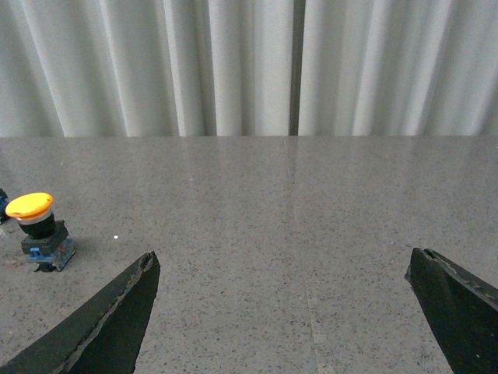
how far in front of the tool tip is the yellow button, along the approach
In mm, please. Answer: Still 168 millimeters.
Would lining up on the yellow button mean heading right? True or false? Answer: false
